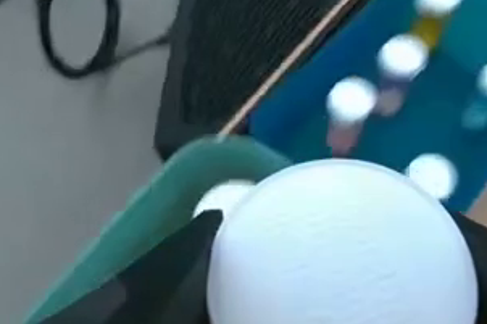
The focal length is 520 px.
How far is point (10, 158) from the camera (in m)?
1.254
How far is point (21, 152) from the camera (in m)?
1.263
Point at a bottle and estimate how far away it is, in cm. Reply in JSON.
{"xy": [403, 52], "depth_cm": 32.1}
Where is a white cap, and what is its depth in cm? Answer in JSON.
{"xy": [353, 92], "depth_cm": 30.8}
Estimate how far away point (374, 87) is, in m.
0.360
